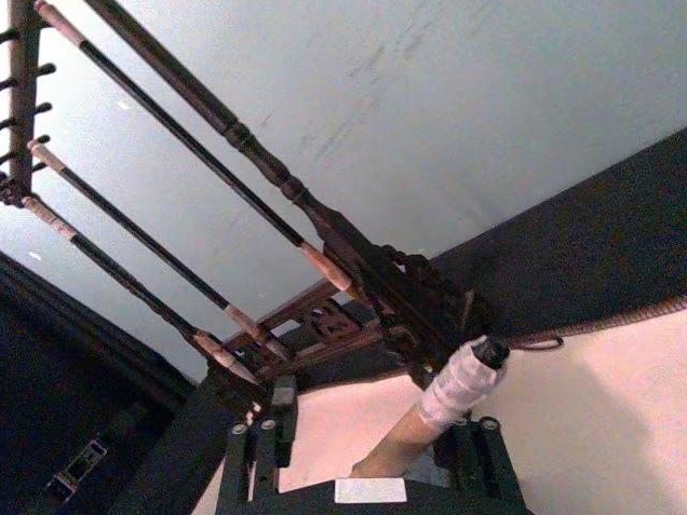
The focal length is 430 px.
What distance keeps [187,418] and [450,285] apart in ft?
2.328

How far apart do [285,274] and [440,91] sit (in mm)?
339

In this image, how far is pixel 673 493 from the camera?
0.147 metres

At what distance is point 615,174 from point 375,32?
0.205 meters

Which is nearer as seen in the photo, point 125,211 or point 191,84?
point 191,84

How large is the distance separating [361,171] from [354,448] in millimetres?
250

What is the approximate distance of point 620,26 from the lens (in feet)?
0.861

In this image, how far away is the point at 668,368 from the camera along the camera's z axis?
176 millimetres

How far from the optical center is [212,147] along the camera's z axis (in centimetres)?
48.0

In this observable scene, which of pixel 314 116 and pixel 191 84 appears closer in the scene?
pixel 191 84

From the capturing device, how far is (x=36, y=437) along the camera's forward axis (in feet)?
2.825

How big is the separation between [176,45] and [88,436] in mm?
878

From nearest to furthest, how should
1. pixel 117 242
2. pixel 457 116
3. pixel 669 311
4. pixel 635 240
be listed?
pixel 669 311
pixel 635 240
pixel 457 116
pixel 117 242

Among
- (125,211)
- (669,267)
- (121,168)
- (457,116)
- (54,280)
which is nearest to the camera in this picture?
(669,267)

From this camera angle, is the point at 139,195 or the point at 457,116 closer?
the point at 457,116

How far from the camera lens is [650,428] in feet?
0.546

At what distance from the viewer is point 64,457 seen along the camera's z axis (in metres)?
0.872

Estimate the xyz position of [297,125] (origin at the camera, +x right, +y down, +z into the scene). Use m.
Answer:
(-0.044, -0.128, 0.411)

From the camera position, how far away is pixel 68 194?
686 mm

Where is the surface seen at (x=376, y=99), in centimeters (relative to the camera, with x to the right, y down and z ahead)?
(2.8, -13.4, 36.0)

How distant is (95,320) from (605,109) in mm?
1077

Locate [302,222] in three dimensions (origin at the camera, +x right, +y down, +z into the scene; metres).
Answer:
(-0.048, -0.041, 0.506)

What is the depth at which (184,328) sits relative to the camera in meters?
0.397
